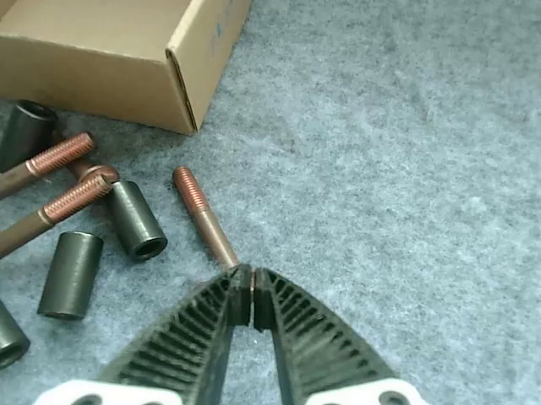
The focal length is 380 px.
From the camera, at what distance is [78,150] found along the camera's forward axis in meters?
0.177

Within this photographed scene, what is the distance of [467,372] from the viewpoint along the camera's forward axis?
154 mm

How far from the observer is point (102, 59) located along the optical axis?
0.527 ft

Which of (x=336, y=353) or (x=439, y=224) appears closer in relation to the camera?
(x=336, y=353)

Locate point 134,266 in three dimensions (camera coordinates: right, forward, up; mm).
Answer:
(-65, 172, -29)

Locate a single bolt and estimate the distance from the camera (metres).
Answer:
(204, 215), 0.175 metres

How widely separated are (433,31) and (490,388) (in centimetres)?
20.0

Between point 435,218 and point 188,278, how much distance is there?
0.119 meters

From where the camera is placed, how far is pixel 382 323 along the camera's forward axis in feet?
0.527

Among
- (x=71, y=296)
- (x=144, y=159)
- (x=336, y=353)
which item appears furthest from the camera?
(x=144, y=159)

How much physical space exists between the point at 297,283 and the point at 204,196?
2.44 inches

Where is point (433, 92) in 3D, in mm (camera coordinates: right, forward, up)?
(86, 216, 62)

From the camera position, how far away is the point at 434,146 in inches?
7.89

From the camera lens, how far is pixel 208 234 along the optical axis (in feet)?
0.564

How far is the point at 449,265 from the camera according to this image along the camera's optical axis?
0.564ft

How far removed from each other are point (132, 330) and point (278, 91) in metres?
0.143

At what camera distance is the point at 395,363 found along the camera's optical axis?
6.09 inches

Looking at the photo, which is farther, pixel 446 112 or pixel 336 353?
pixel 446 112
